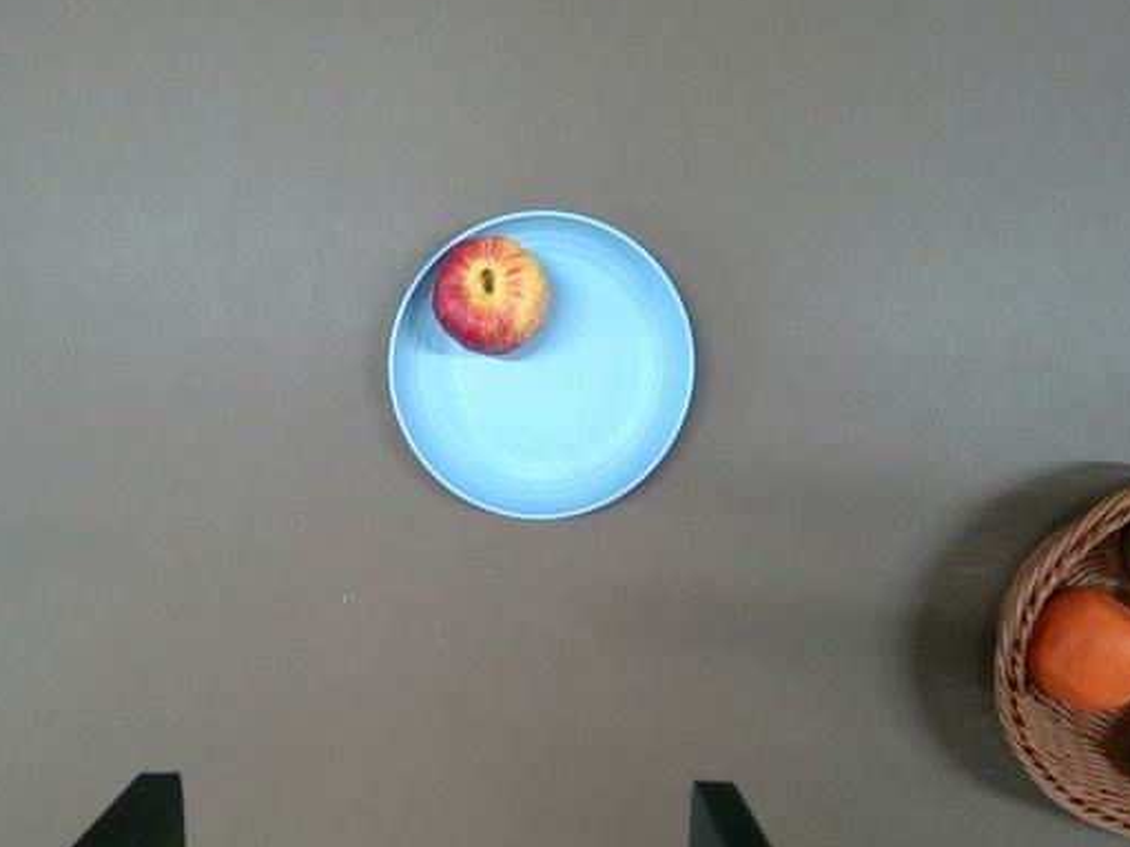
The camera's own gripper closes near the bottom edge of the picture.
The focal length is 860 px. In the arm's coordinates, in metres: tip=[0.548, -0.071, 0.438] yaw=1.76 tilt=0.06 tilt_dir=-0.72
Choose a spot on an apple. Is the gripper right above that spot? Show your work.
Apple: pixel (492, 287)
Going straight down, the gripper lands at: (509, 515)
Offset right in the picture ≈ -0.005 m
Offset up in the picture ≈ 0.149 m
Picture right, in the arm's axes = (cos(yaw), sin(yaw)) = (cos(1.76), sin(1.76)) = (-0.188, 0.982)
Picture up, in the arm's axes = (-sin(yaw), cos(yaw)) = (-0.982, -0.188)
Move = offset right × picture right + offset up × picture up = -0.005 × (-0.188, 0.982) + 0.149 × (-0.982, -0.188) = (-0.145, -0.033) m
New position = tip + move = (0.548, -0.071) + (-0.145, -0.033) = (0.403, -0.104) m
Distance to move = √((-0.145)² + (-0.033)²) = 0.149 m
Lined up (within 0.02 m)? 0.149 ≥ 0.02, so no
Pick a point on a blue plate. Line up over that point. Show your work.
Blue plate: pixel (541, 431)
Going straight down, the gripper lands at: (509, 515)
Offset right in the picture ≈ 0.023 m
Offset up in the picture ≈ 0.059 m
Picture right, in the arm's axes = (cos(yaw), sin(yaw)) = (cos(1.76), sin(1.76)) = (-0.188, 0.982)
Picture up, in the arm's axes = (-sin(yaw), cos(yaw)) = (-0.982, -0.188)
Move = offset right × picture right + offset up × picture up = 0.023 × (-0.188, 0.982) + 0.059 × (-0.982, -0.188) = (-0.062, 0.011) m
New position = tip + move = (0.548, -0.071) + (-0.062, 0.011) = (0.486, -0.060) m
Distance to move = √((-0.062)² + 0.011²) = 0.063 m
Lined up before the move (within 0.02 m)? 0.063 ≥ 0.02, so no
